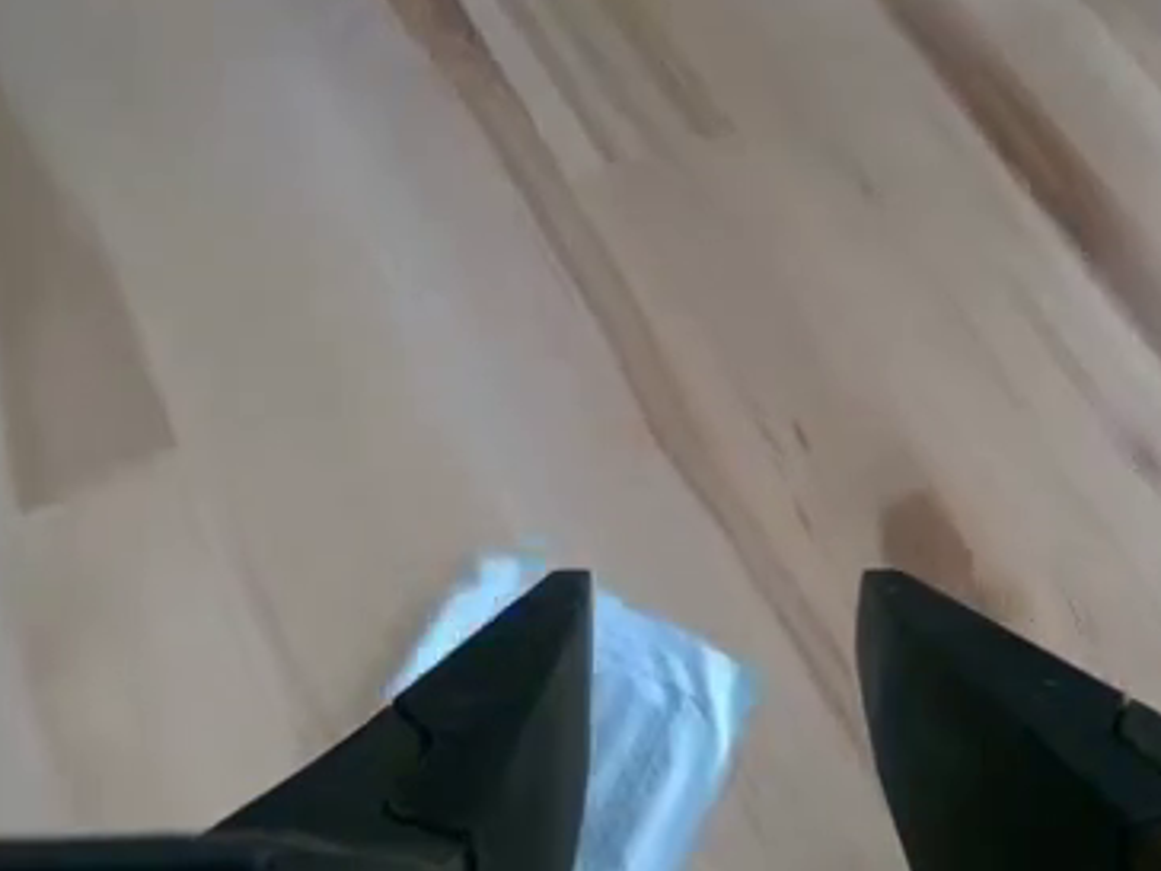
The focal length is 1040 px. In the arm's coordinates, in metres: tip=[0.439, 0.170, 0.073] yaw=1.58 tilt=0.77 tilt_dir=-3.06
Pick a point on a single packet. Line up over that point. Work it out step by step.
Single packet: at (626, 725)
Spot straight below the gripper: (733, 711)
Offset right in the image ≈ -0.019 m
Offset up in the image ≈ -0.003 m
Image right, in the arm's axes = (cos(yaw), sin(yaw)) = (cos(1.58), sin(1.58)) = (-0.009, 1.000)
Image up, in the arm's axes = (-sin(yaw), cos(yaw)) = (-1.000, -0.009)
Move = offset right × image right + offset up × image up = -0.019 × (-0.009, 1.000) + (-0.003) × (-1.000, -0.009) = (0.003, -0.019) m
New position = tip + move = (0.439, 0.170) + (0.003, -0.019) = (0.442, 0.151) m
Distance to move = √(0.003² + (-0.019)²) = 0.019 m
Lined up before the move (within 0.02 m)? 0.019 < 0.02, so yes
